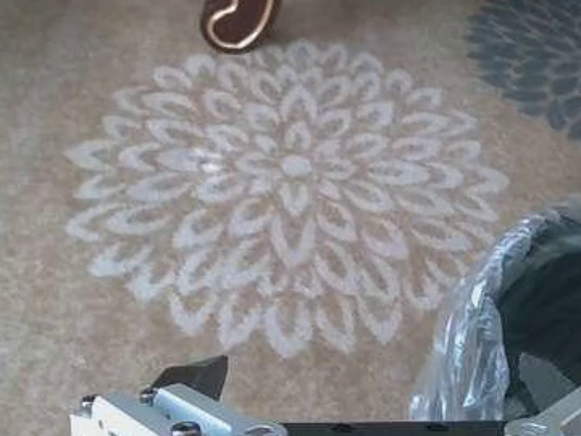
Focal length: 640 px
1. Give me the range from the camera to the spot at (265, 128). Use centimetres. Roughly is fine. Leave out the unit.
71
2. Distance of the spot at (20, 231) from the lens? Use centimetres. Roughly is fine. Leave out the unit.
59
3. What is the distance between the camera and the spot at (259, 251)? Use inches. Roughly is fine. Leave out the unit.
24
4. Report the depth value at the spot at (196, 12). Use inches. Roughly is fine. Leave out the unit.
33
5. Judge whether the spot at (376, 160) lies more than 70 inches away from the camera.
No.
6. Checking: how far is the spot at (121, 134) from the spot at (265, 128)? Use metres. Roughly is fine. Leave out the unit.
0.15
